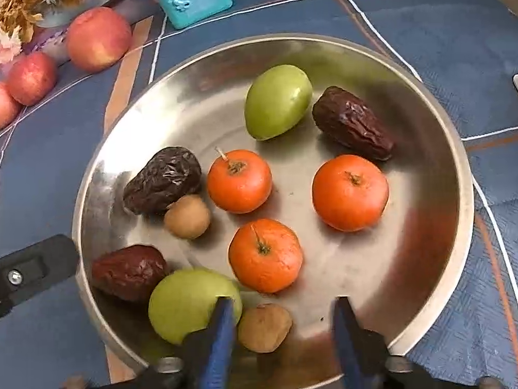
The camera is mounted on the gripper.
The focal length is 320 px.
> Check whether the width of the small orange near column 265, row 255 is under 50 millimetres. Yes or no?
Yes.
> In the real world, how wide is the small tan fruit near column 188, row 215? Reply in plain English.
Probably around 25 millimetres.
> Using depth, how far is the small orange near column 265, row 255 from the metal dish near column 400, row 271? Reply in plain English.
approx 67 millimetres
